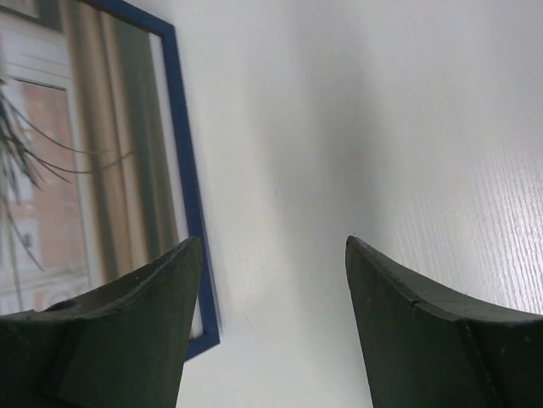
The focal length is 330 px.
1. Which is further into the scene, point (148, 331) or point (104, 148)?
Point (104, 148)
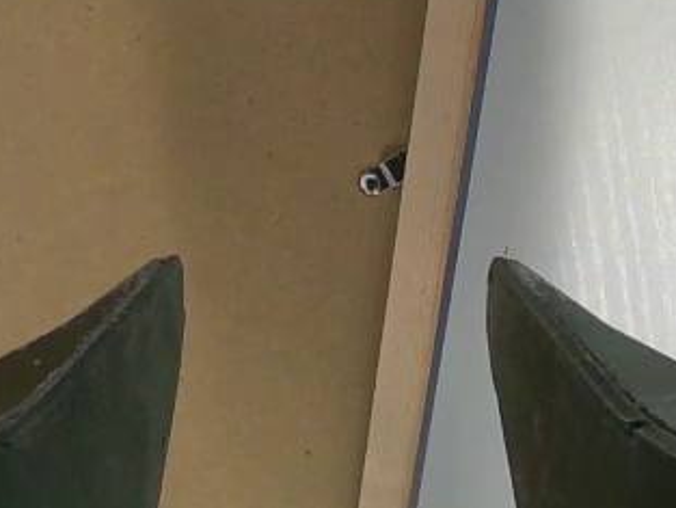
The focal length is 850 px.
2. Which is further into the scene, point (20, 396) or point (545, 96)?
Point (545, 96)
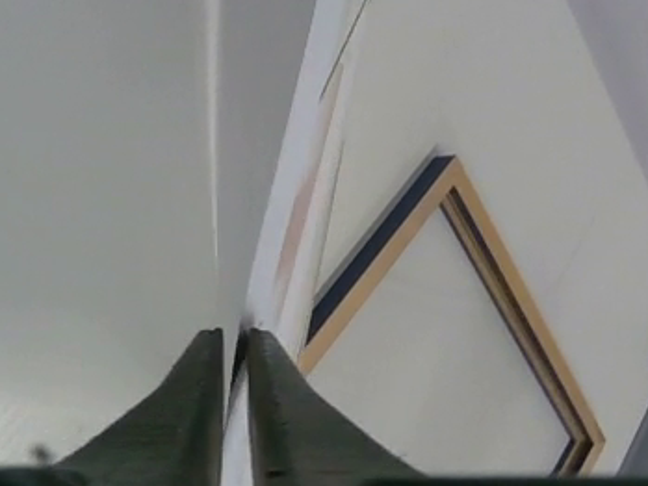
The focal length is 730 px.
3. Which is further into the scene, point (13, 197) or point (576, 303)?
Point (576, 303)
